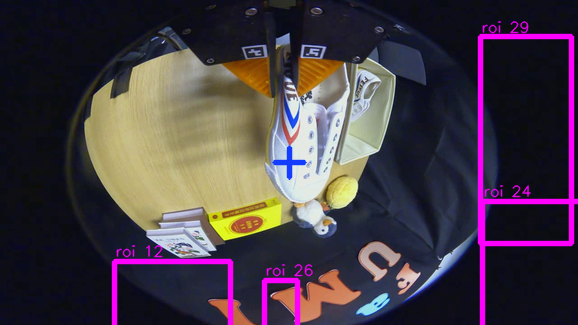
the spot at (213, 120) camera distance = 0.291 metres
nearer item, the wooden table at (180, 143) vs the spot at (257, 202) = the wooden table at (180, 143)
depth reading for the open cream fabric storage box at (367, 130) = 0.396 metres
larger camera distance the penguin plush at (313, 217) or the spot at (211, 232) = the penguin plush at (313, 217)
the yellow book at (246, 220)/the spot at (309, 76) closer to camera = the spot at (309, 76)
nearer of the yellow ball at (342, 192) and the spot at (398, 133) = the yellow ball at (342, 192)
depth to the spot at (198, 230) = 0.365 metres
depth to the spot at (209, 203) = 0.411 metres
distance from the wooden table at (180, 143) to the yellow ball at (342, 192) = 0.627 metres
